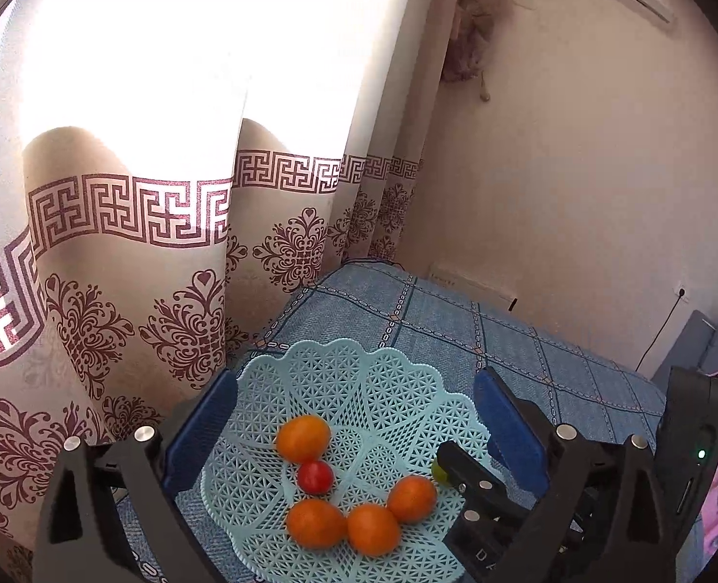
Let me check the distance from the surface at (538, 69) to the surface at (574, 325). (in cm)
114.5 cm
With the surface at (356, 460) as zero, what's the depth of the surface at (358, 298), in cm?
20.0 cm
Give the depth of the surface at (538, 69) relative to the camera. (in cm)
76.8 cm
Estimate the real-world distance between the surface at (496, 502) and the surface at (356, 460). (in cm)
14.6 cm
